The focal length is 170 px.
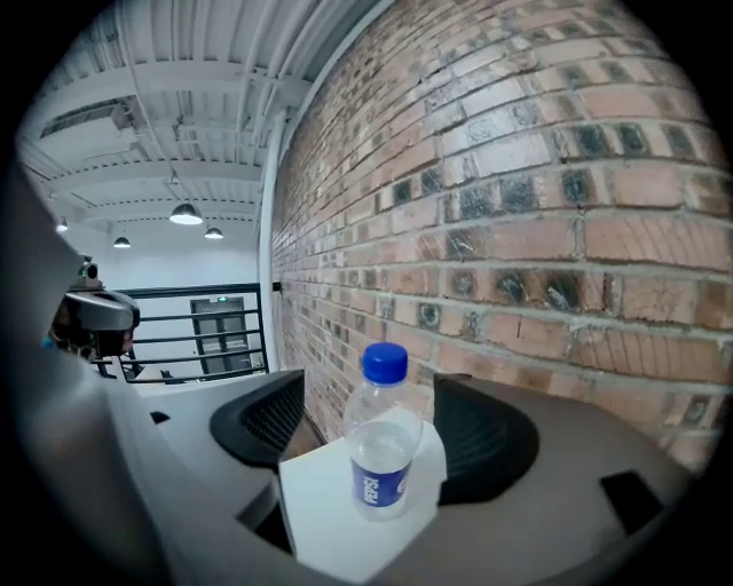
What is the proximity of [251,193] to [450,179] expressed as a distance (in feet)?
16.460

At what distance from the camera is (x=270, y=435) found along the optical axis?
53 millimetres

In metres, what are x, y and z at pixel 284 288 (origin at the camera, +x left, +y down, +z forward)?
(0.679, 0.009, 1.364)

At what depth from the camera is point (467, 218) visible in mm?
233

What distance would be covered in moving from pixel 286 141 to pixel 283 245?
3.751 feet

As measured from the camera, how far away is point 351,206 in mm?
492

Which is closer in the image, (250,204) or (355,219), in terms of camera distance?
(355,219)

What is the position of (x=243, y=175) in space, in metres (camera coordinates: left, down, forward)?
(2.218, -2.036, 2.406)

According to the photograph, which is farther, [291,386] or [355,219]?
[355,219]

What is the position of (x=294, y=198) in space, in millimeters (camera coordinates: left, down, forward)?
(484, -610, 1053)

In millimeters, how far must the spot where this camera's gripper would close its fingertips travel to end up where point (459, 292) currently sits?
218

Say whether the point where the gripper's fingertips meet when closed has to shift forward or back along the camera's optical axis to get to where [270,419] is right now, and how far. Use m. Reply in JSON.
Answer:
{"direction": "back", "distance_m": 0.052}

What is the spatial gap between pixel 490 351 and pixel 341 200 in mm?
567

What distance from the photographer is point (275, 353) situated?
1.287m

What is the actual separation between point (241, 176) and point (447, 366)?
3851mm

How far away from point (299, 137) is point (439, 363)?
5.454 ft

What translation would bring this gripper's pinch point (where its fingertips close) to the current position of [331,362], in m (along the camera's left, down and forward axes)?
(0.132, 0.249, 0.554)

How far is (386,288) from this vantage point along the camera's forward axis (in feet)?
1.269

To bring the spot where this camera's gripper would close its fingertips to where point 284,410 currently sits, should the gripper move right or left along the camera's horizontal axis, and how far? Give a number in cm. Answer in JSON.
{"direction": "left", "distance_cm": 3.0}

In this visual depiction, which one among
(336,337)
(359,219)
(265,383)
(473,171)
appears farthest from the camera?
(336,337)

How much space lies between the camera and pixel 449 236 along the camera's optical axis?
0.261m

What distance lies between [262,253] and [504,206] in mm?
1422

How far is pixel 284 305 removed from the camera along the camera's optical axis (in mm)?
1390

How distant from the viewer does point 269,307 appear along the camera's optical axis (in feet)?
4.075

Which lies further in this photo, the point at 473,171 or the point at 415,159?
the point at 415,159

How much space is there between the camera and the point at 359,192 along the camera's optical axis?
45.7 centimetres

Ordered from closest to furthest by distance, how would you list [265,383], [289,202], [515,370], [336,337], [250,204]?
[265,383] → [515,370] → [336,337] → [289,202] → [250,204]
